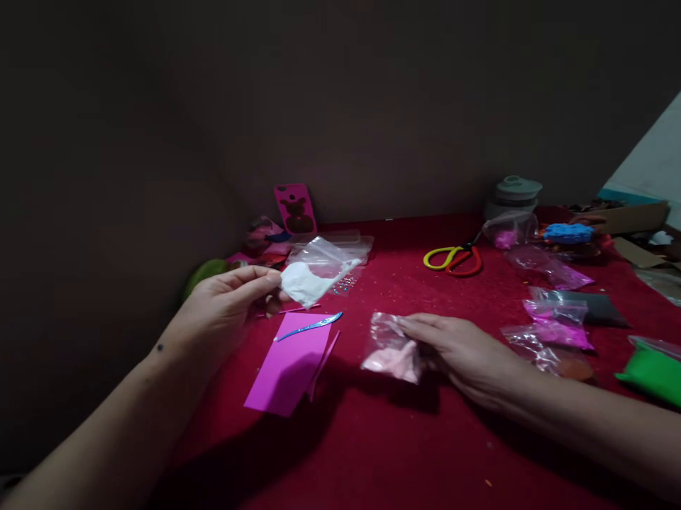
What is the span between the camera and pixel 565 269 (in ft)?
1.113

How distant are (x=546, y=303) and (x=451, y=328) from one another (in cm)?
17.2

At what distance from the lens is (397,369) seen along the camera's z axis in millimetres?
216

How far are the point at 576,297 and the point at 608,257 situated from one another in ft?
0.430

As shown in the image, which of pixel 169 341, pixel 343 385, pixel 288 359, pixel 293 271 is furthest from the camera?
pixel 288 359

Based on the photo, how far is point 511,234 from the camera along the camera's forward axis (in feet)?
1.285

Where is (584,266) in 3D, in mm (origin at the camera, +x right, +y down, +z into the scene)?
(369, 22, 343)

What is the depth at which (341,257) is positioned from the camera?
8.64 inches

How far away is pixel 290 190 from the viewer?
0.508m

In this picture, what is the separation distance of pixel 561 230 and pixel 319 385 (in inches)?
17.25

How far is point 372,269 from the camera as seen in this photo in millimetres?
416

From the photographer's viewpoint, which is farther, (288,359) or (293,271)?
(288,359)

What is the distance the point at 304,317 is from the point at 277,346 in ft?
0.204

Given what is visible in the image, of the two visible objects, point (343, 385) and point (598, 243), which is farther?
point (598, 243)

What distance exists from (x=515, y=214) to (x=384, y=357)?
1.395ft

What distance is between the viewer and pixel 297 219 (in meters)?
0.538

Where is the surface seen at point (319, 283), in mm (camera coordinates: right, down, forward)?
(-20, 36, 208)

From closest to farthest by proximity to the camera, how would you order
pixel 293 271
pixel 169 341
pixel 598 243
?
pixel 169 341 → pixel 293 271 → pixel 598 243

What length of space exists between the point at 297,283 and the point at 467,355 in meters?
0.164

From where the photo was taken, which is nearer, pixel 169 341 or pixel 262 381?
pixel 169 341

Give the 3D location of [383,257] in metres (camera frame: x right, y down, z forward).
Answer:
(0.083, 0.006, 0.444)

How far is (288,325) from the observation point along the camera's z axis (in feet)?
1.124

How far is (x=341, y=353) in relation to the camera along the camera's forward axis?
28.9 cm
